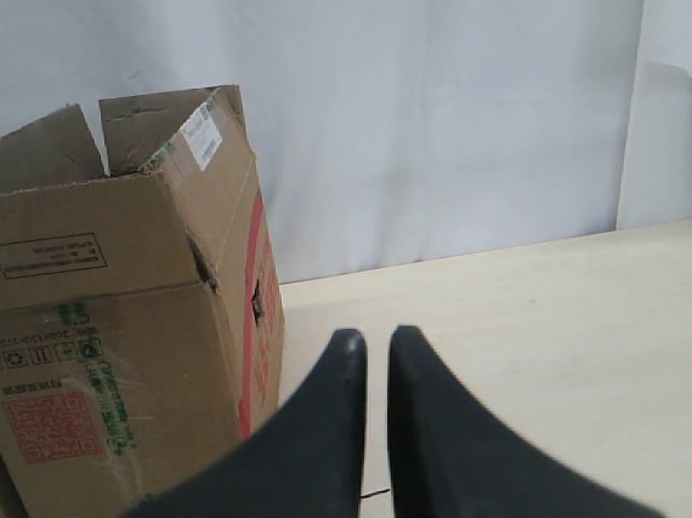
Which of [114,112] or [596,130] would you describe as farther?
[596,130]

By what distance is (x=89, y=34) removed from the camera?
0.589 metres

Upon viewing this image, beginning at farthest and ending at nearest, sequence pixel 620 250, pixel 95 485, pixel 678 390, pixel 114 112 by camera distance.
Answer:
pixel 620 250
pixel 114 112
pixel 678 390
pixel 95 485

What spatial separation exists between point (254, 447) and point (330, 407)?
0.047 feet

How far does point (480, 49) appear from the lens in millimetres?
610

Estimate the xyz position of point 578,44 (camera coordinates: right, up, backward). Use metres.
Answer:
(0.241, 0.223, -0.613)

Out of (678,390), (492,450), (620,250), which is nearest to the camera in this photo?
(492,450)

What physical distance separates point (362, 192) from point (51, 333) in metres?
0.411

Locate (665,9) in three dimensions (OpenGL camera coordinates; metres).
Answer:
(0.321, 0.251, -0.590)

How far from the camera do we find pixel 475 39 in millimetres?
605

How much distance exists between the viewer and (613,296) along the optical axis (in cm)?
56.1

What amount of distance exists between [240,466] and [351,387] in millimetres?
26

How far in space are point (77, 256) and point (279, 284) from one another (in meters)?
0.406

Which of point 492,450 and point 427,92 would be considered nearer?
point 492,450

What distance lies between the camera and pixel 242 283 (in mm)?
400

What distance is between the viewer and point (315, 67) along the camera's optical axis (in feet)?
2.000

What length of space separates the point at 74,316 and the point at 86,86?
37.9cm

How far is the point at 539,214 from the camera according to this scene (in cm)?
69.2

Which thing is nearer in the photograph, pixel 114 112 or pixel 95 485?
pixel 95 485

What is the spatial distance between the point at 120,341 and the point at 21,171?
201 mm

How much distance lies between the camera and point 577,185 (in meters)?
0.680

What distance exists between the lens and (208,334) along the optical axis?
315 mm

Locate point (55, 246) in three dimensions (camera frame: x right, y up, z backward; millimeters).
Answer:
(-139, 6, -291)
